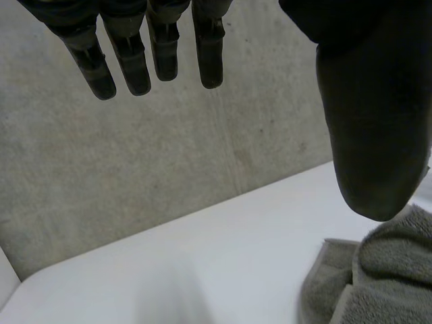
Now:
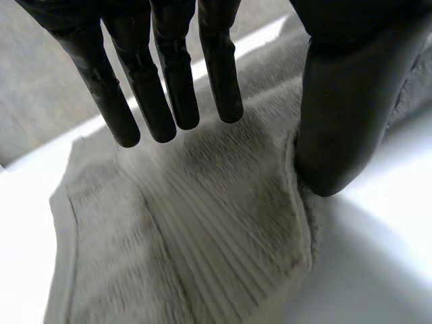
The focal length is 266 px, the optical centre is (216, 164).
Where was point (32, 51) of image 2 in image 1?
[82, 179]
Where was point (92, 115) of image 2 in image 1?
[119, 237]
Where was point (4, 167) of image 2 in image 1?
[21, 279]
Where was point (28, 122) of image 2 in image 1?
[58, 238]
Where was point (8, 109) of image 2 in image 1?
[44, 224]
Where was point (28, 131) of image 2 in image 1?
[55, 246]
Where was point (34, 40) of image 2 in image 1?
[87, 171]
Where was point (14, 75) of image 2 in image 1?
[60, 197]
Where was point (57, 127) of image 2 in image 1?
[83, 244]
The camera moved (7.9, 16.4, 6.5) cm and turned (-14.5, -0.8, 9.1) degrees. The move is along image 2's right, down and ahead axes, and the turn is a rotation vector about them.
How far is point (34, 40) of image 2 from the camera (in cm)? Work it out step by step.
Match in image 1: (87, 171)
Lens distortion: small
Corrected for the turn = (87, 171) rotated by (14.5, 0.8, -9.1) degrees = (87, 124)
Shift in y = 124 − 40 = 84 px
Pixels from centre = 124 − 164 = -40 px
Depth = (focal length × move down − pixels from centre × move ahead) / shift = (266 × 16.4 − (-40) × 6.5) / 84 = (4362.4 − (-260)) / 84 = 4622.4 / 84 = 55.0 cm
